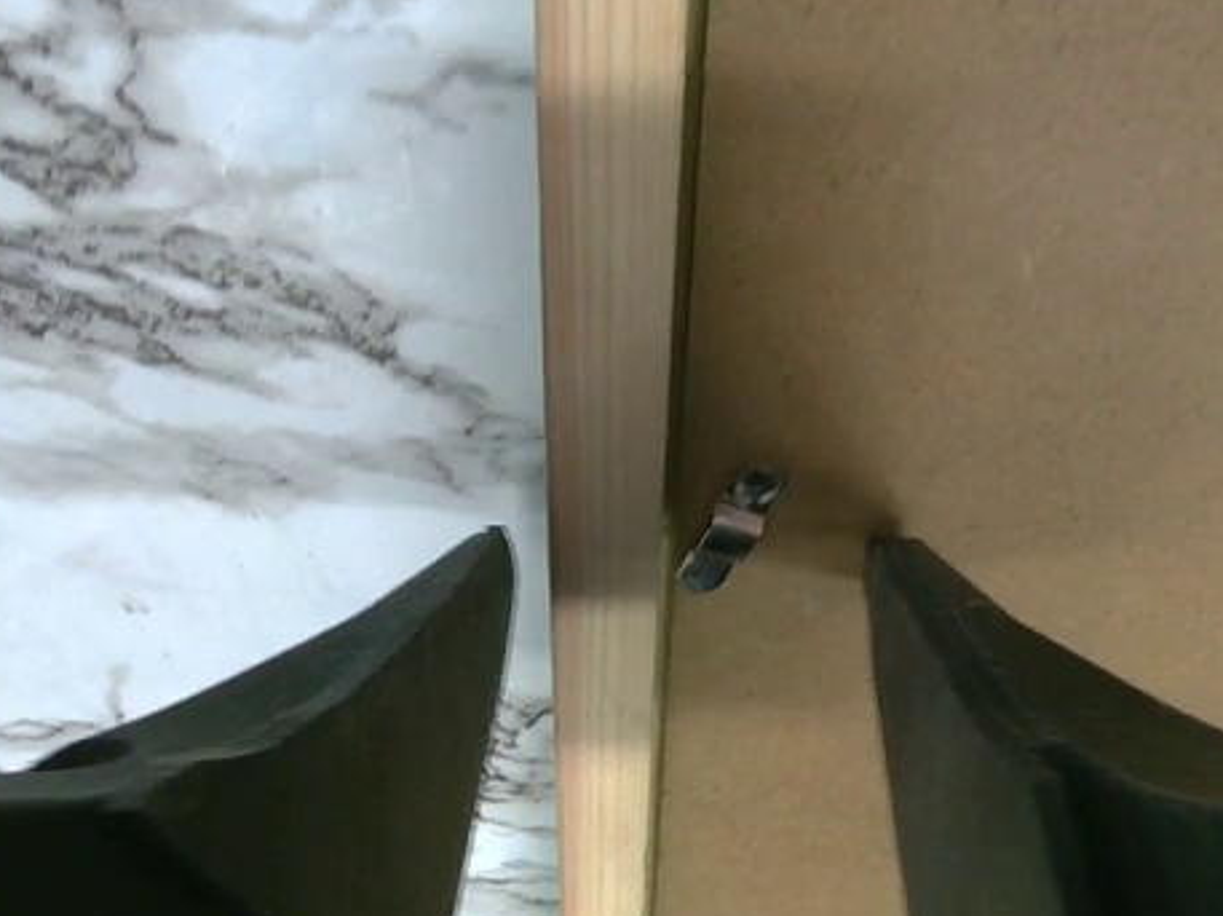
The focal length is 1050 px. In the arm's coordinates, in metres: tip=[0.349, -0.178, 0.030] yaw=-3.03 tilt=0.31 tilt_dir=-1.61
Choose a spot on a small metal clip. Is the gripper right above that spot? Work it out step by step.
Small metal clip: at (739, 512)
Where the gripper would land: (697, 546)
Error right in the image ≈ 0.007 m
Error up in the image ≈ 0.005 m
Image right, in the arm's axes = (cos(yaw), sin(yaw)) = (cos(-3.03), sin(-3.03)) = (-0.994, -0.111)
Image up, in the arm's axes = (-sin(yaw), cos(yaw)) = (0.111, -0.994)
Move = error right · image right + error up · image up = 0.007 · (-0.994, -0.111) + 0.005 · (0.111, -0.994) = (-0.006, -0.006) m
Target = tip + move = (0.349, -0.178) + (-0.006, -0.006) = (0.343, -0.184) m
Distance to move = √((-0.006)² + (-0.006)²) = 0.008 m
Lined up (within 0.02 m)? 0.008 < 0.02, so yes
